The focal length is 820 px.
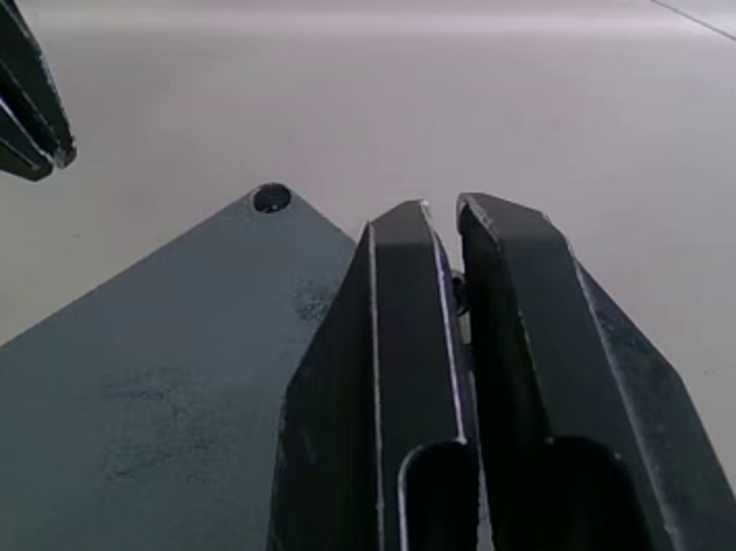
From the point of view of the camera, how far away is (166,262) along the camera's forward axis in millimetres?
138

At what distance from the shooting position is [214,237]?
0.141 meters

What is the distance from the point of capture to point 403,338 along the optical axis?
6.8 cm

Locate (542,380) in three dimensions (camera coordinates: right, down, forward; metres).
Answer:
(0.013, 0.008, 0.064)

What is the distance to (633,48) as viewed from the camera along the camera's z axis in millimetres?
261

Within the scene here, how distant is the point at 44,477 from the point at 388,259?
6.6 centimetres

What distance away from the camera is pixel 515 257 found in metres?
0.075

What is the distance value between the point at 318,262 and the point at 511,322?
69 millimetres

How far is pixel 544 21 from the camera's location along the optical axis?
27.5 centimetres

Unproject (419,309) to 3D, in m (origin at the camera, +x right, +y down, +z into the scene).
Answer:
(0.004, 0.003, 0.071)

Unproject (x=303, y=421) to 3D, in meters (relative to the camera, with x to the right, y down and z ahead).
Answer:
(-0.005, 0.011, 0.065)

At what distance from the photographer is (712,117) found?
234 millimetres

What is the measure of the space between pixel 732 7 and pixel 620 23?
0.133 ft

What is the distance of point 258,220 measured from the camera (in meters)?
0.143

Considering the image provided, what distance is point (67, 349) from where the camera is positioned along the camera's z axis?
0.128 m
